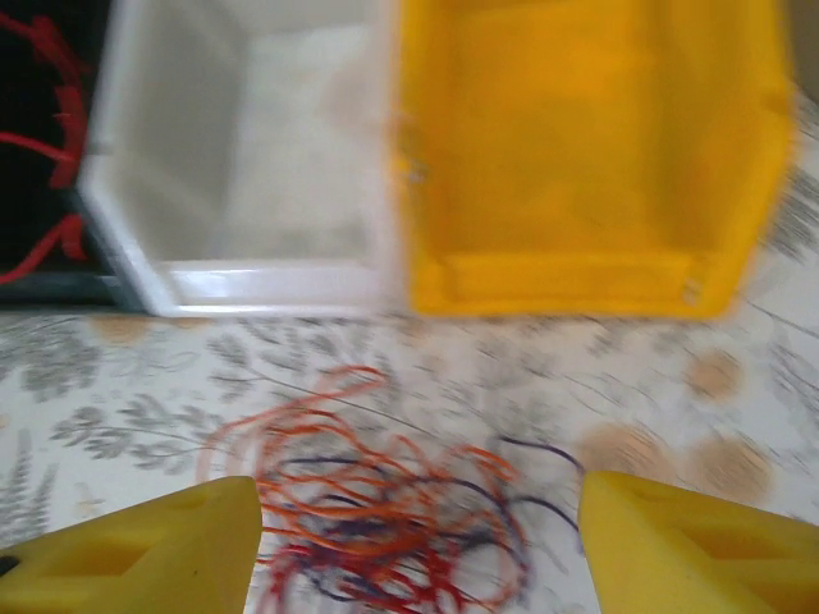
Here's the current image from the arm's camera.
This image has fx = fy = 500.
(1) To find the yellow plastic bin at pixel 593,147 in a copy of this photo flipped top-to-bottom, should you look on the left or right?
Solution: right
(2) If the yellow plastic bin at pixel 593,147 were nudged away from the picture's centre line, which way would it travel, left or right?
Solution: right
